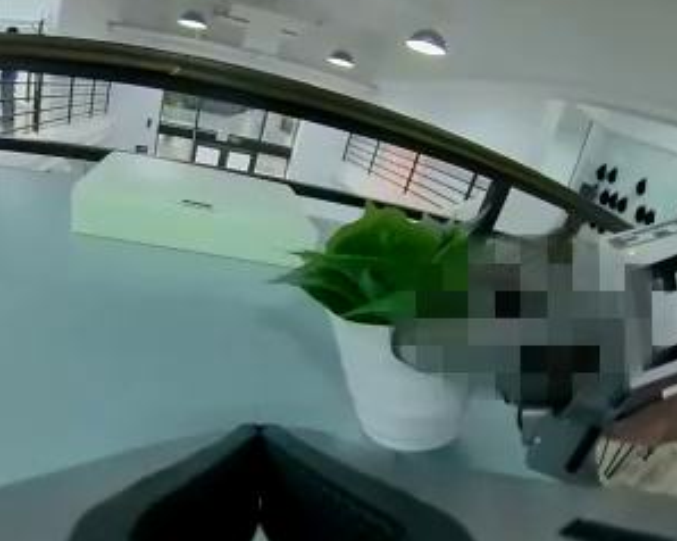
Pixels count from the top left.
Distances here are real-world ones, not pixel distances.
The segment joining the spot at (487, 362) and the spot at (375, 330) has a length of 2.5 inches.
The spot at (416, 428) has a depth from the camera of 9.0 inches.
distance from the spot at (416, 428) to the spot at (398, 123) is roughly 28.9 inches
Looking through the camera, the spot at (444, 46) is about 152.8 inches away.
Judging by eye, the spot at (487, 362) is 6.8 inches from the camera.
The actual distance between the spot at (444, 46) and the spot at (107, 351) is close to 192.1 inches.
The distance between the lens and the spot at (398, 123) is 31.4 inches.
